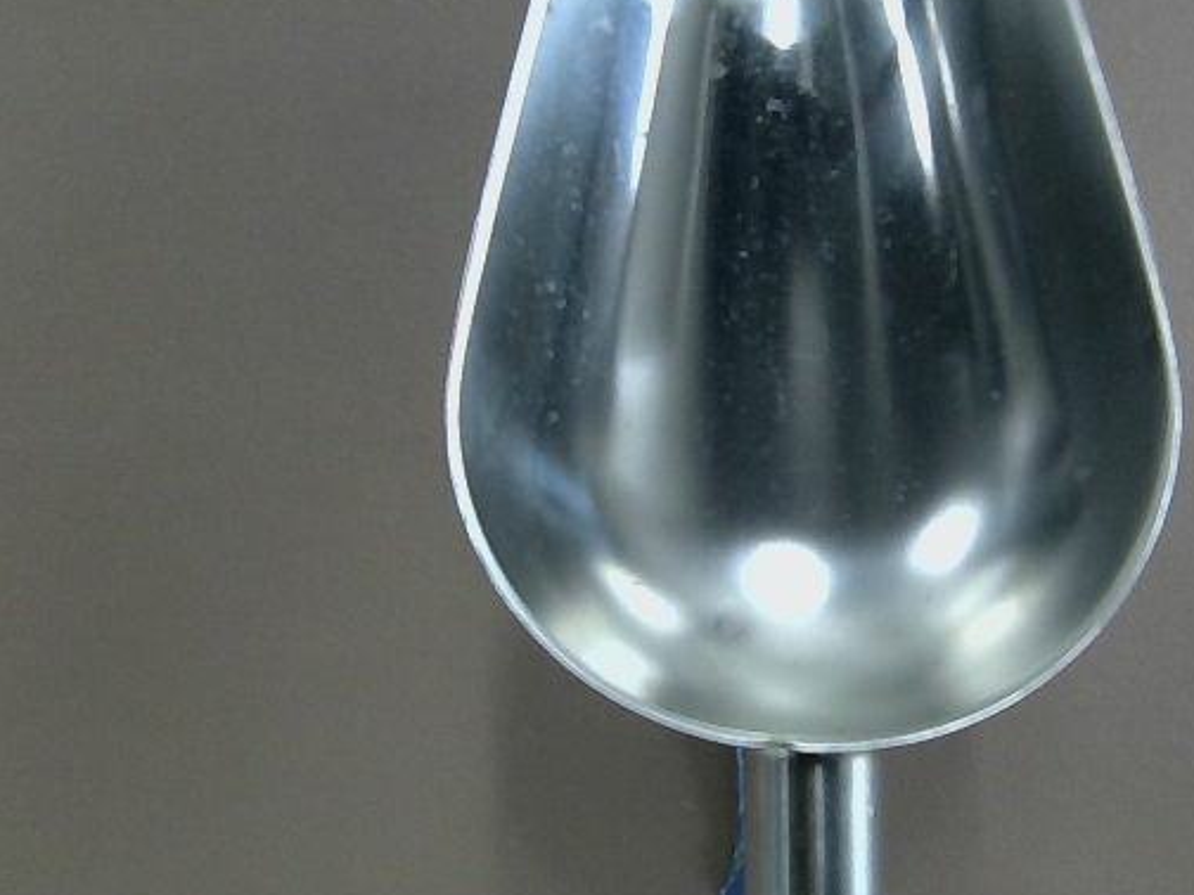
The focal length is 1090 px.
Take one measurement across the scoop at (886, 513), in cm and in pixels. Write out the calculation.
Actual span ~ 8.6 cm
Edges: (465, 513), (1162, 513)
Span in the image = 1162 - 465 = 697 px
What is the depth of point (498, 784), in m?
0.225
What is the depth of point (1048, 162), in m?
0.158
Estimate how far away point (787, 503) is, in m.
0.151
